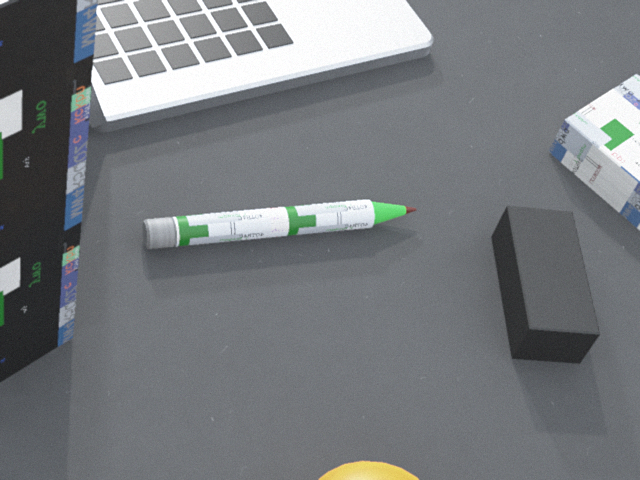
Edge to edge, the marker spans 1.3 cm.
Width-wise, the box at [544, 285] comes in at 4.2 cm.
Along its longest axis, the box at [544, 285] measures 7.8 cm.
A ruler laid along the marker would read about 14.0 cm.
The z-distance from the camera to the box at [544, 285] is 57.0 cm.
